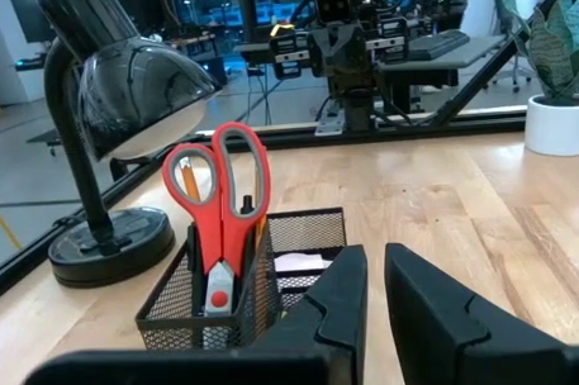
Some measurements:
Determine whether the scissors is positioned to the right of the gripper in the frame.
No.
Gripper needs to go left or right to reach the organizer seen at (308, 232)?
Left.
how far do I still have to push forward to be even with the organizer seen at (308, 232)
About 28cm.
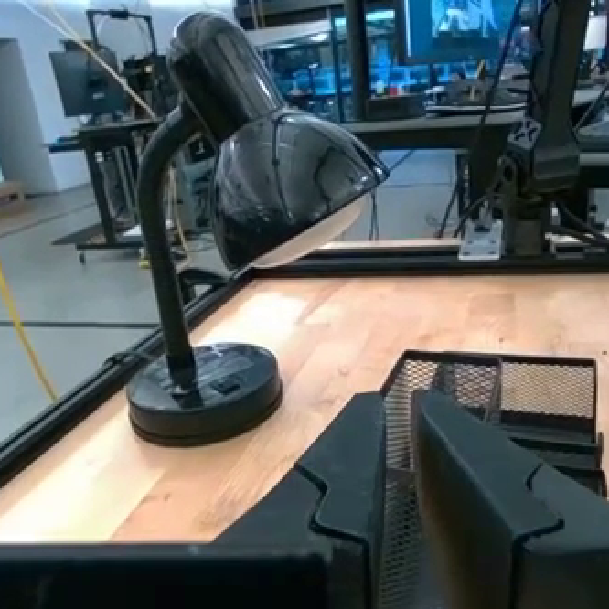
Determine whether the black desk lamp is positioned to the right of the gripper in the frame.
No.
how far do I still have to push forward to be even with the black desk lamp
About 26cm.
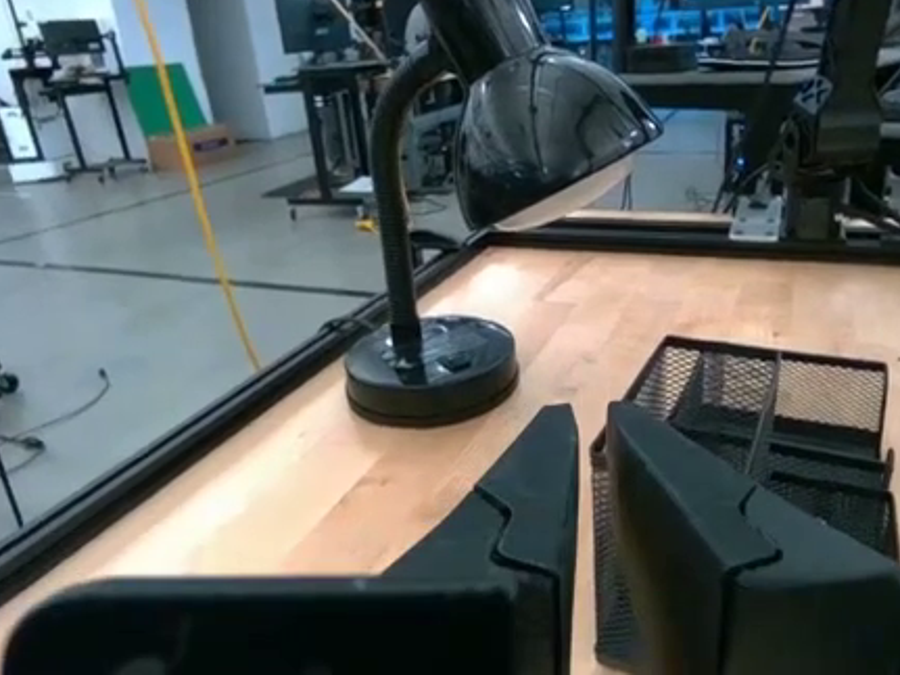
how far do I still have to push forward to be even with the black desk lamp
About 25cm.
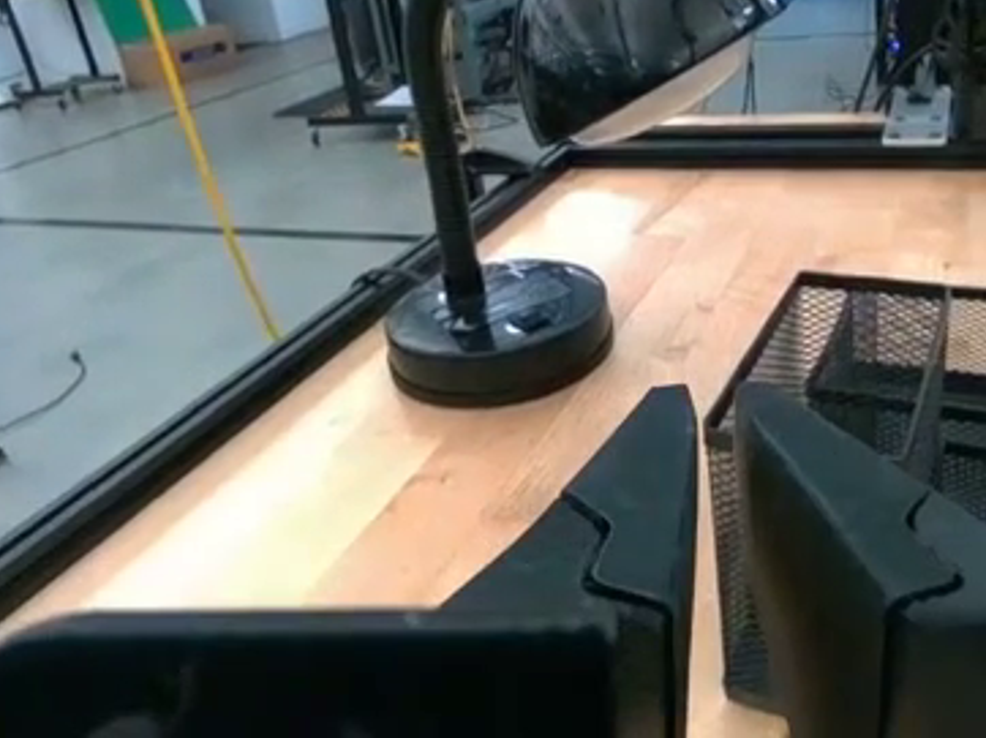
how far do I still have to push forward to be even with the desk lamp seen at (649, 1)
About 26cm.
